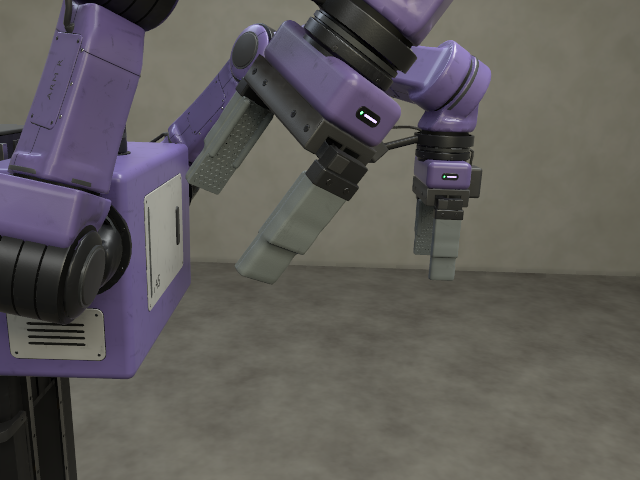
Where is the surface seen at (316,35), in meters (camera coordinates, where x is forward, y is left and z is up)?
(0.330, 0.002, 0.117)

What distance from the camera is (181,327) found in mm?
3109

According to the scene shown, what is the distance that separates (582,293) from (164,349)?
2.755 m

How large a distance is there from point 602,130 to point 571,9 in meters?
0.848

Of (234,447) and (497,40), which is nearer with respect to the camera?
(234,447)

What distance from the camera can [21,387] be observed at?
79.9 centimetres

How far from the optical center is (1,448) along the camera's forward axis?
76.5 centimetres

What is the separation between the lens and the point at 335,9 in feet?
1.054

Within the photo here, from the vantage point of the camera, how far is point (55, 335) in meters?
0.652

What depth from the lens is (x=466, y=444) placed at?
2178 mm

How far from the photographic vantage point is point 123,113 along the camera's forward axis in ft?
1.785

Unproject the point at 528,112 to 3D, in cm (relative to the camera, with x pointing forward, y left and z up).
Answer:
(399.9, -144.4, 88.3)

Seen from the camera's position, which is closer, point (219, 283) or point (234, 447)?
point (234, 447)

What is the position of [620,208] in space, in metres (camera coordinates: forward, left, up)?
(4.183, -2.177, 0.228)

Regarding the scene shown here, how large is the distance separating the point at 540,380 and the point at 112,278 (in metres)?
2.483

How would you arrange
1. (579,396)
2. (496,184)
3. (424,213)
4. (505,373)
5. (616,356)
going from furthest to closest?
1. (496,184)
2. (616,356)
3. (505,373)
4. (579,396)
5. (424,213)

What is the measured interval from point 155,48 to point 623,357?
3.380 metres

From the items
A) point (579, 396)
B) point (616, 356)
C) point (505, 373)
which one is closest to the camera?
point (579, 396)

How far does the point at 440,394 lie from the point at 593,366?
0.884 metres

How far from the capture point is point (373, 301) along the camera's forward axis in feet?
11.812

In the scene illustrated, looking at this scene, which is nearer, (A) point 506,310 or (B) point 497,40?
(A) point 506,310

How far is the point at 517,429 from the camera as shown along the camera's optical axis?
2288 mm

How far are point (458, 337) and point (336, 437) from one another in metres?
1.180
